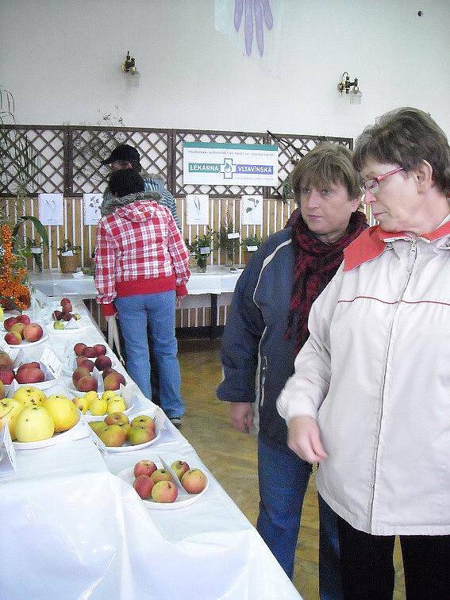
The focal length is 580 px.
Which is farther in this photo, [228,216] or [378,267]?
[228,216]

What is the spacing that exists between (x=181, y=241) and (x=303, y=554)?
5.71 ft

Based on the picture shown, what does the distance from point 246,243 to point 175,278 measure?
2697 millimetres

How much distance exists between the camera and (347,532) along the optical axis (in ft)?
3.69

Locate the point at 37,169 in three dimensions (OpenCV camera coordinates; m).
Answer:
(-1.82, -1.27, 5.63)

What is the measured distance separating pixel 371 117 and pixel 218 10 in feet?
13.9

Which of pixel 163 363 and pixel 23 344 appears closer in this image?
pixel 23 344

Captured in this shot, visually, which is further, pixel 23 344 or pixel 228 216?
pixel 228 216

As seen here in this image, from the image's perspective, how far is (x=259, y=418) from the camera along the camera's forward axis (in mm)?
1599

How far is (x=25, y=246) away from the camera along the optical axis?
4734 millimetres

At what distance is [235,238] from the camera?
604 centimetres

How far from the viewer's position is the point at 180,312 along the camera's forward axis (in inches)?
243

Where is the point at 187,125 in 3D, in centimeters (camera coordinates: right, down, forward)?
(-39, -182, 604)

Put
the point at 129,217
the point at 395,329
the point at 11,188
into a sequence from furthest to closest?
the point at 11,188, the point at 129,217, the point at 395,329

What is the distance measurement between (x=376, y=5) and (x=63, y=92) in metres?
3.59

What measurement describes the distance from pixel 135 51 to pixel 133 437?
5263mm

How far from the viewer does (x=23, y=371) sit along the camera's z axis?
1.62 metres

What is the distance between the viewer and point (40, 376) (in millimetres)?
1615

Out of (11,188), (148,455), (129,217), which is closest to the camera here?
(148,455)

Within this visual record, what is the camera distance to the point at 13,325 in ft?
8.18

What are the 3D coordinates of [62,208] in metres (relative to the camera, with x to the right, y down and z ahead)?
(-1.61, -0.91, 5.75)

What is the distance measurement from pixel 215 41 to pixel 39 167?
7.35 feet

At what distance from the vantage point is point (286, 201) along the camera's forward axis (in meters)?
6.41
